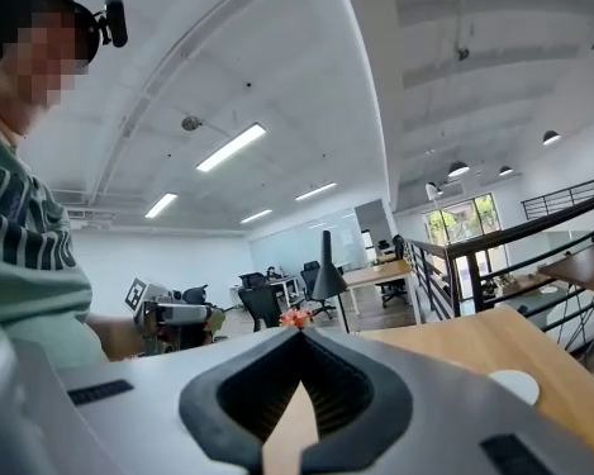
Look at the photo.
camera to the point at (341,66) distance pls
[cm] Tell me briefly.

The point at (341,66) appears at a camera distance of 222.4 cm.

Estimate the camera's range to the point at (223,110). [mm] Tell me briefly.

The point at (223,110) is at a depth of 2619 mm.

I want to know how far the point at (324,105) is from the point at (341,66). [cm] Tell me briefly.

The Euclidean distance from the point at (324,105) to the point at (341,66) measures 86.0 cm.

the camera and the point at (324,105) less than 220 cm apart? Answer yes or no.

No

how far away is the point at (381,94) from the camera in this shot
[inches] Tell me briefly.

The point at (381,94) is at a depth of 43.2 in.

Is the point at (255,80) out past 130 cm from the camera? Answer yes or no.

Yes

